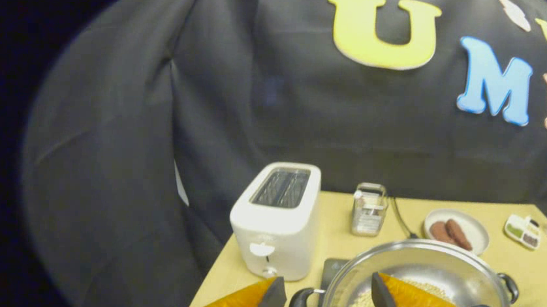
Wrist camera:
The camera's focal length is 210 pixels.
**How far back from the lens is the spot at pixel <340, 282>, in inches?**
~8in

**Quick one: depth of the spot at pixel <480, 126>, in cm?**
~44cm

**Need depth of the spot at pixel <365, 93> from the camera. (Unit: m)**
~0.54m

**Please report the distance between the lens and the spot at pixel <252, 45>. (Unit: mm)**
~582mm

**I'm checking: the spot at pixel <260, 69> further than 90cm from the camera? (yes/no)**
No

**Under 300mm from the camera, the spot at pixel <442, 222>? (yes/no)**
No

